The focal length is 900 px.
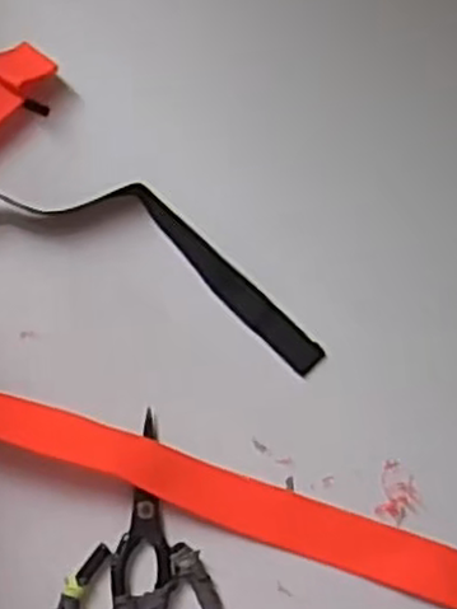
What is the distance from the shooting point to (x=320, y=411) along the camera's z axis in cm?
61.8

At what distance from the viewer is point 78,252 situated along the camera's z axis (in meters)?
0.631

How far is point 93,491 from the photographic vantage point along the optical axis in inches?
23.10

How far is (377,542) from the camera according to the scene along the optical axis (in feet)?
1.987

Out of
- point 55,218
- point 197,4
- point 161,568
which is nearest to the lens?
point 161,568

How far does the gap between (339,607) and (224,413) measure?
6.00 inches

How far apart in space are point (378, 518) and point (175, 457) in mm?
146

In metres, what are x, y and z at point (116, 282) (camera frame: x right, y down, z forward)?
(-0.078, -0.014, 0.626)

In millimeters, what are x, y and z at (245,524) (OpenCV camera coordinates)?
(11, 149, 596)

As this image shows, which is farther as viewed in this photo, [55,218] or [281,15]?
[281,15]

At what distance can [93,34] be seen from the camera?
2.272 feet

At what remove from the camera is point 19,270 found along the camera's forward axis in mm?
624

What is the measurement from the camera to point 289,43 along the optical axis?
27.62 inches

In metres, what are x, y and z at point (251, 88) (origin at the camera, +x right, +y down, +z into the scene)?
(0.016, -0.160, 0.703)

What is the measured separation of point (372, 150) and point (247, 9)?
0.460 ft

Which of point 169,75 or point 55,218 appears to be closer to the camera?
point 55,218

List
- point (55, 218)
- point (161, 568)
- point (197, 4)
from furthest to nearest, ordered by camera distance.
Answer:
point (197, 4)
point (55, 218)
point (161, 568)

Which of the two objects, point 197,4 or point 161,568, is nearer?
point 161,568

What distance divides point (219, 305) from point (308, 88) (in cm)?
18.8

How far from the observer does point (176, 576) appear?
576 mm

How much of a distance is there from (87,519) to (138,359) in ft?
0.375

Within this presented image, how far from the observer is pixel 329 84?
698 mm

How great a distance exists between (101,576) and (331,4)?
445mm
